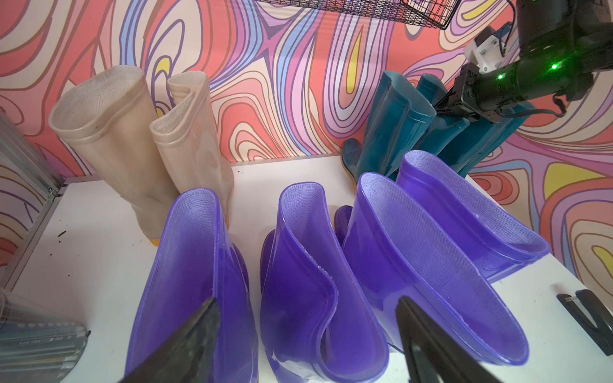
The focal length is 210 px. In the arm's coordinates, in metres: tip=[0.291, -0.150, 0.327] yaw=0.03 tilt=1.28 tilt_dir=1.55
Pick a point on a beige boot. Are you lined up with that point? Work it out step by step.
Beige boot: pixel (101, 117)
Going straight down, the gripper lands: below the image
Gap right in the image: about -0.225 m
Gap up in the image: about 0.191 m
Image right, in the arm's axes = (cos(yaw), sin(yaw)) = (cos(0.03), sin(0.03)) = (1.000, 0.030)
Image up, in the arm's axes = (-sin(yaw), cos(yaw)) = (-0.030, 1.000)
Move = gap right * image right + gap up * image up = -0.225 * (1.000, 0.030) + 0.191 * (-0.030, 1.000) = (-0.231, 0.184) m
Goal = tip + move = (0.291, -0.150) + (-0.231, 0.184) = (0.060, 0.034) m
Distance to move = sqrt((-0.231)^2 + 0.184^2) = 0.295 m
Lined up (within 0.02 m)? 0.295 >= 0.02, so no
